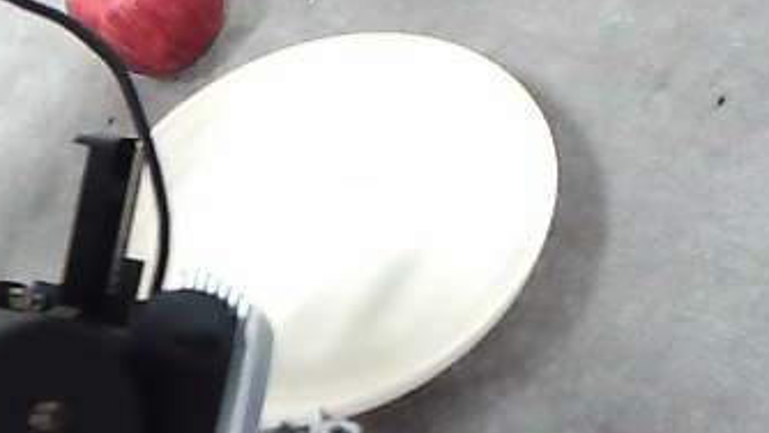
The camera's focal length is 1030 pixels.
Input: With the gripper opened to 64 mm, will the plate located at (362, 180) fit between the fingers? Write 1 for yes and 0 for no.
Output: 0
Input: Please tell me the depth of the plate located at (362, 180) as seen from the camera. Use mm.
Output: 458
